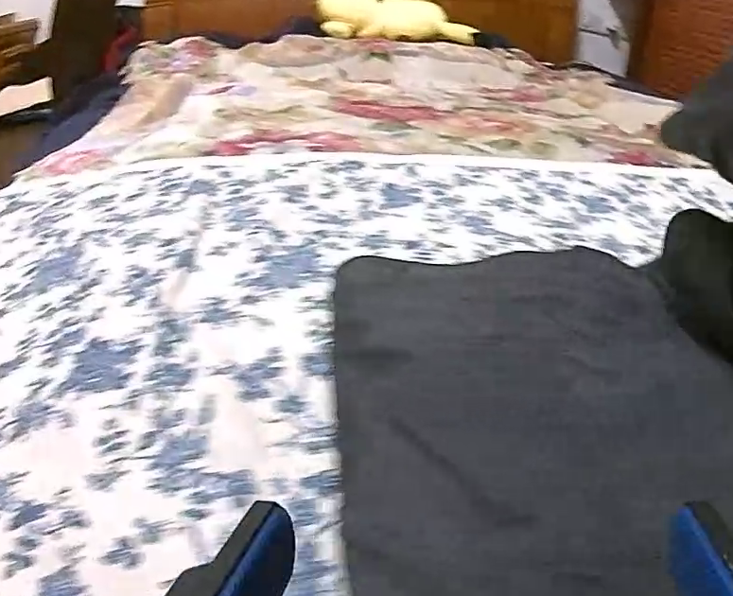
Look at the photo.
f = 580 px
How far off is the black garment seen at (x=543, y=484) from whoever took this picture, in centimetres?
22.7 cm
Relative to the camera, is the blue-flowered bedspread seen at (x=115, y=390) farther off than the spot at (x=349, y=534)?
yep
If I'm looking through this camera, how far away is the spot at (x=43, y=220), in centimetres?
53.4 cm
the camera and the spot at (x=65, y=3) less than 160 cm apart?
yep
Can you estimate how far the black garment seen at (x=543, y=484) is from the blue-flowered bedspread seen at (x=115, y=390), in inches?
9.3 in
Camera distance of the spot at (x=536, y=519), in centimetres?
21.0 cm
